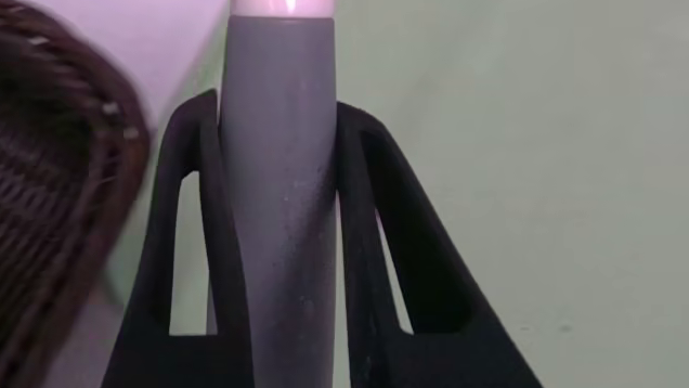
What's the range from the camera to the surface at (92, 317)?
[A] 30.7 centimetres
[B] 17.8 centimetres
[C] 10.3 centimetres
[A]
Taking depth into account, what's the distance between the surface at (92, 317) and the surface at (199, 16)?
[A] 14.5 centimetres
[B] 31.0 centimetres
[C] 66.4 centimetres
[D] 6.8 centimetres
[A]
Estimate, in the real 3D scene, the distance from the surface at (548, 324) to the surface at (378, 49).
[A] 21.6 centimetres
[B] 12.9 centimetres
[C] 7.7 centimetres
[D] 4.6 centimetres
[B]
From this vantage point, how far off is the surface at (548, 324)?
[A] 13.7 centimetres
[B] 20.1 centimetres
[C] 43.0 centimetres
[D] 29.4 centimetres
[D]
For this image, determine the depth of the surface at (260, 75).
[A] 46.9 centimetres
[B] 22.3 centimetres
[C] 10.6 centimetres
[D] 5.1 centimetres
[C]
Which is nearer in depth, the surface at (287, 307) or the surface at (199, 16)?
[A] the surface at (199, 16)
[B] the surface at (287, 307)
[B]
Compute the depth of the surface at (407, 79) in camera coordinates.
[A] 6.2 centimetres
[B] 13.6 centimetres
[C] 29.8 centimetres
[C]
